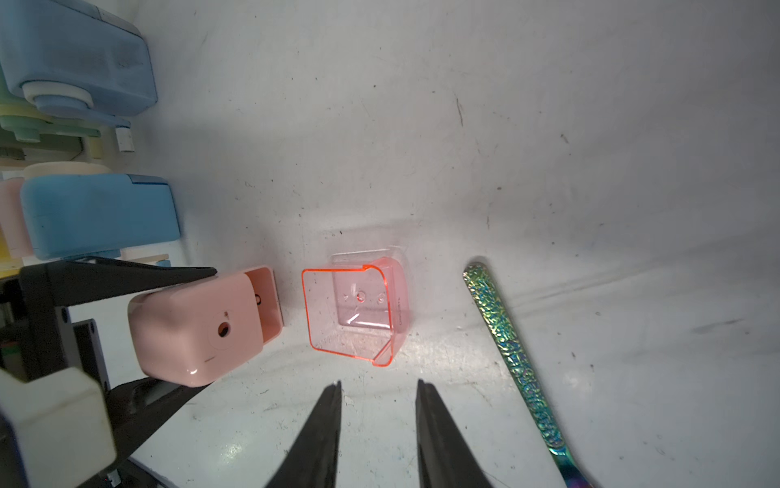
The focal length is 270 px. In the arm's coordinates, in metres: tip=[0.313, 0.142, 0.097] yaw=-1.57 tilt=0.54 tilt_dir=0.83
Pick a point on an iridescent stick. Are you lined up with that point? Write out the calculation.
Iridescent stick: pixel (477, 278)
Spot straight below the gripper: (435, 315)
Gap right in the picture ≈ 0.025 m
Gap up in the picture ≈ 0.026 m
Picture right, in the arm's axes = (cos(yaw), sin(yaw)) = (cos(-1.57), sin(-1.57)) = (0.001, -1.000)
Picture up, in the arm's axes = (-sin(yaw), cos(yaw)) = (1.000, 0.001)
Move = gap right × picture right + gap up × picture up = 0.025 × (0.001, -1.000) + 0.026 × (1.000, 0.001) = (0.026, -0.025) m
Goal = tip + move = (0.313, 0.142) + (0.026, -0.025) = (0.339, 0.117) m
Length of the move = √(0.026² + (-0.025)²) = 0.036 m
Lined up (within 0.02 m)? 0.036 ≥ 0.02, so no
